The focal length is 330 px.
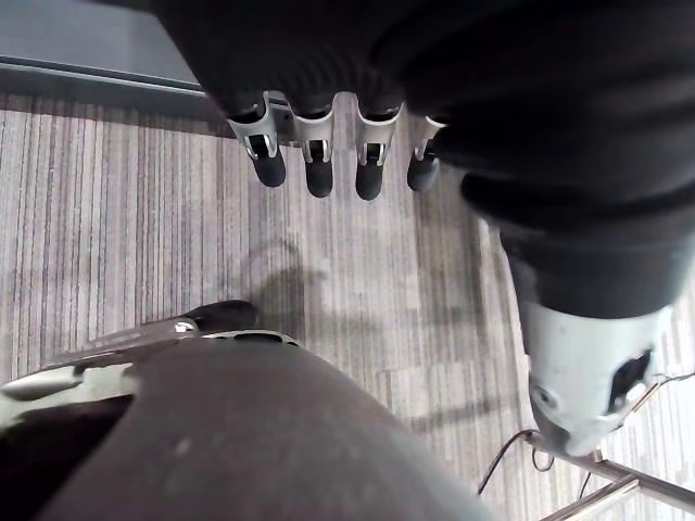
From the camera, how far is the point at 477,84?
53 millimetres

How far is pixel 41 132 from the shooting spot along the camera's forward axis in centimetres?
51.1

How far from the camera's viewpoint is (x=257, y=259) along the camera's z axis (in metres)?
0.603

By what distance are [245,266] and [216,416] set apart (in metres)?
0.535

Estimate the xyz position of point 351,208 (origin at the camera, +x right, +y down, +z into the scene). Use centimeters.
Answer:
(-1.3, -12.6, 67.8)

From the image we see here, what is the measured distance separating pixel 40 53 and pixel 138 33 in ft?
0.390

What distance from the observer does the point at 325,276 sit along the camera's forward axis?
0.643 m

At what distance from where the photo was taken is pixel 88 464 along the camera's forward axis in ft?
0.247

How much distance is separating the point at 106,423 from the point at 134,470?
2.9cm

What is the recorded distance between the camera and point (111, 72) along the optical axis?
43.3 centimetres

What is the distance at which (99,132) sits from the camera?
21.27 inches

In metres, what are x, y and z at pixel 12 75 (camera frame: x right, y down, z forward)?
(-0.432, -0.244, 0.402)

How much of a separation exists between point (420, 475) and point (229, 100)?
0.113 m

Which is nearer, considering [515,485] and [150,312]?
[150,312]

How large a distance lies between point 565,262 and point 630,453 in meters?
1.245

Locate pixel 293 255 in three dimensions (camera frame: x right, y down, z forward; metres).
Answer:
(-0.121, -0.028, 0.626)

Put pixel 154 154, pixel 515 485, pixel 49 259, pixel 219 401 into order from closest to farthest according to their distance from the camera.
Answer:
pixel 219 401 < pixel 49 259 < pixel 154 154 < pixel 515 485

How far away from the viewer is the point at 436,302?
0.733m

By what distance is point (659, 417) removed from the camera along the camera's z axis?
3.260 feet

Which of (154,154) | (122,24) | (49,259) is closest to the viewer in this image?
(122,24)

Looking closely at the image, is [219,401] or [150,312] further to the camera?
[150,312]

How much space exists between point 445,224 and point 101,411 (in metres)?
0.740

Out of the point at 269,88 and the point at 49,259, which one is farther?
the point at 49,259
